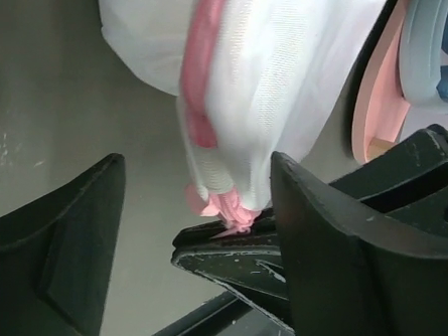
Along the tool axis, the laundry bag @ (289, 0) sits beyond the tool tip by 2.7 cm.
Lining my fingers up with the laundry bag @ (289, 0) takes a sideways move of 3.0 cm right.
